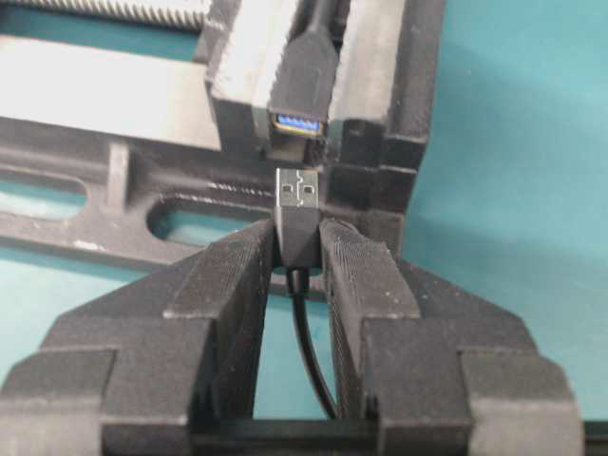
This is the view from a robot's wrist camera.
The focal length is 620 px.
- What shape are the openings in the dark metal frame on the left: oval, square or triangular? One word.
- Oval
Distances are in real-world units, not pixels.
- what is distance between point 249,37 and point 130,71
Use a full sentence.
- A straight line from point 249,37 to point 130,71 would be 4.7 centimetres long.
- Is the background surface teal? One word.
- Yes
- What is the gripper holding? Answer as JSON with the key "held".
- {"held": "USB plug with a black cable"}
